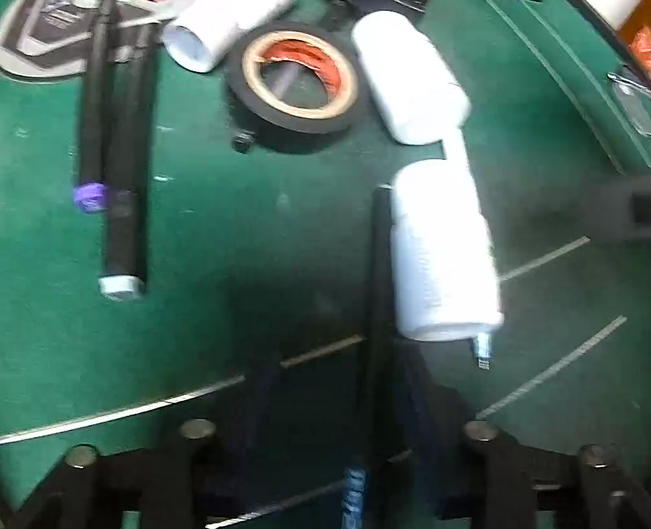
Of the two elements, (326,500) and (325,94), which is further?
(325,94)

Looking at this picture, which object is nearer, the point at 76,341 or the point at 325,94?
the point at 76,341

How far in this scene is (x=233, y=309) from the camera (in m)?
0.134

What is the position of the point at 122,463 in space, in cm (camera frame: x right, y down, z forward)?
(-4.5, 4.4, 7.1)

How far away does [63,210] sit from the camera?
0.448 ft

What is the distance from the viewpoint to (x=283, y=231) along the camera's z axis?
0.147 metres

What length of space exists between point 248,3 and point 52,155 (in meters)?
0.115

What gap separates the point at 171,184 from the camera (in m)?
0.147

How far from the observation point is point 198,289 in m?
0.135

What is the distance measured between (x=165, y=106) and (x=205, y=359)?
0.113 metres

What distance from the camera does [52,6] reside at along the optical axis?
0.180 m

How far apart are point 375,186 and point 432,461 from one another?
113 mm

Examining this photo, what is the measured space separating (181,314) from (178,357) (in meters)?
0.015

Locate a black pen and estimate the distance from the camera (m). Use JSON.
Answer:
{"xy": [375, 353], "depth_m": 0.128}

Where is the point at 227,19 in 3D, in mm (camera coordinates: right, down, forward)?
(-45, -110, 151)

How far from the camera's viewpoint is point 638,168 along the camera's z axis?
7.72 inches

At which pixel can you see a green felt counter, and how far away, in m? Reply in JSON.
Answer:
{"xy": [19, 321], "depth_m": 0.119}

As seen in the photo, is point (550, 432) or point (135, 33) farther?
point (135, 33)

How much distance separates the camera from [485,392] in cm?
13.5
